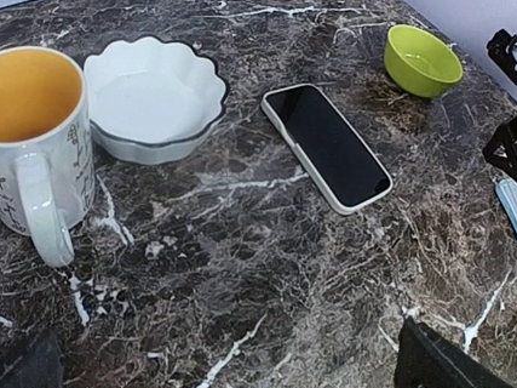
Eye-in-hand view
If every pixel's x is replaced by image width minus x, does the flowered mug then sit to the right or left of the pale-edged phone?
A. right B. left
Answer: A. right
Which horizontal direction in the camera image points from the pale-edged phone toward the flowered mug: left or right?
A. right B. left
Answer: B. left
